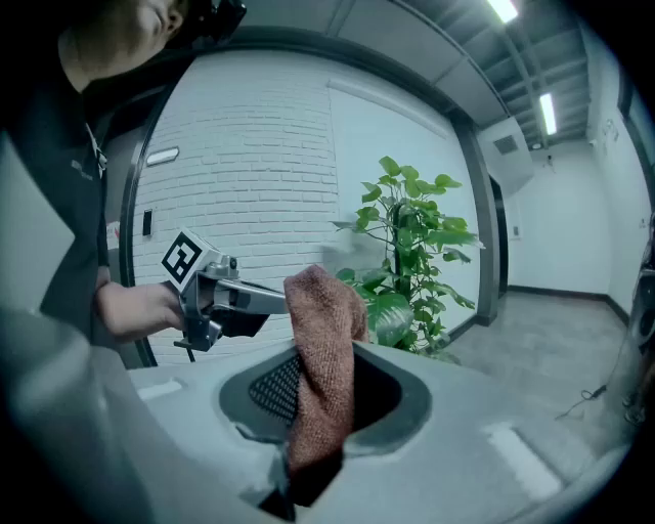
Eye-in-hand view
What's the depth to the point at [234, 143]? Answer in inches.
~29.2 inches

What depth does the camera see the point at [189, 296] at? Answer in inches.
~5.8 inches

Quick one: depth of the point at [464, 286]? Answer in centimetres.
~145.4 centimetres

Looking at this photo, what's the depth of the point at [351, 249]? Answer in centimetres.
~100.4 centimetres

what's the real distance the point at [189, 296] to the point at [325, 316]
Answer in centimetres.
~17.8 centimetres

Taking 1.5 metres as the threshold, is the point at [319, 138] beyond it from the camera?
No

